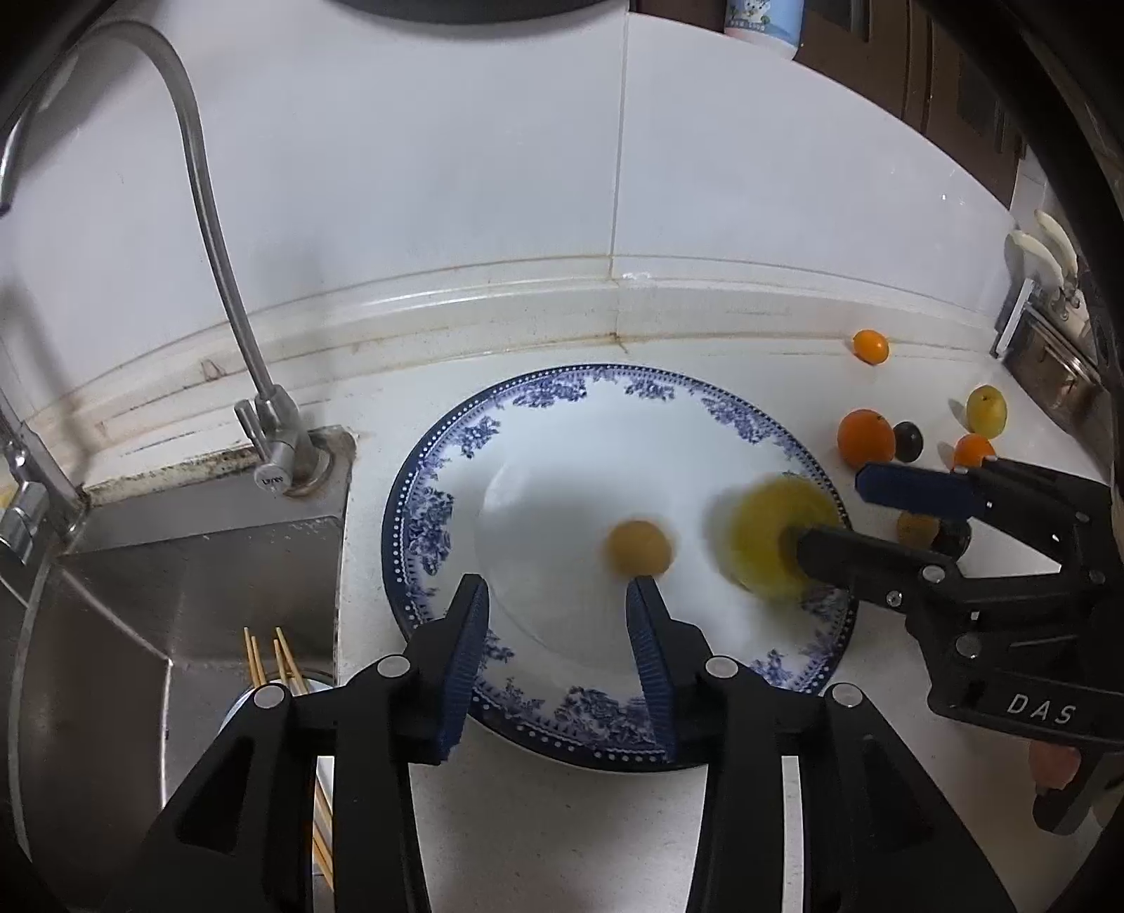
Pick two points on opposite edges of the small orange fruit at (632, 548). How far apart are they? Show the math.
Actual size ≈ 2.9 cm
Edge pixels: (605, 550), (672, 546)
Size in pixels = √((672 - 605)² + (550 - 546)²) = 67 px
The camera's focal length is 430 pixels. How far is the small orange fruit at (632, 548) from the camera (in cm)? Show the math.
Depth = focal length × actual size / size in pixels = 430 × 2.9 / 67 = 18.6 cm
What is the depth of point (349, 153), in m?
0.179
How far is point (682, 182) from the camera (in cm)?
23.7
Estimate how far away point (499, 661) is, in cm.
14.0
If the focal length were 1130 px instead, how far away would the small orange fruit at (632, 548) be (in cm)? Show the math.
Depth = focal length × actual size / size in pixels = 1130 × 2.9 / 67 = 48.9 cm
